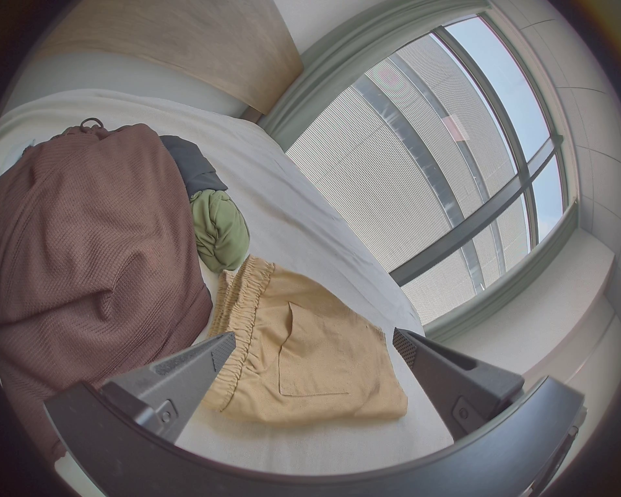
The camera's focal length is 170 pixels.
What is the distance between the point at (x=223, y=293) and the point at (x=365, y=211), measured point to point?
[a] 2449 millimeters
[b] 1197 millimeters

b

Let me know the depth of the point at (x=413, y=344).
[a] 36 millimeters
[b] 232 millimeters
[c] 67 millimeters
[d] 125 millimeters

c

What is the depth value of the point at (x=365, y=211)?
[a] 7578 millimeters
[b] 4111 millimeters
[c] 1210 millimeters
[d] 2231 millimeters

c

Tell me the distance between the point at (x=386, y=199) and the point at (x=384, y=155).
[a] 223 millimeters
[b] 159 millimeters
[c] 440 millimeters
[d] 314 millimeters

d

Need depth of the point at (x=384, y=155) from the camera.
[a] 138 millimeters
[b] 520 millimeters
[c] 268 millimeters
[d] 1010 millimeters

d

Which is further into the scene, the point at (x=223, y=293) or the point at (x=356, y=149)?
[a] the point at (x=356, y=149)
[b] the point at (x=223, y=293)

a

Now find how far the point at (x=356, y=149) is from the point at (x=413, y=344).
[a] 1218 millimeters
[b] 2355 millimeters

a

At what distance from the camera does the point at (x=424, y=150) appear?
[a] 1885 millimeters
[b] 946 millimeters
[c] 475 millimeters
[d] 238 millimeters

b

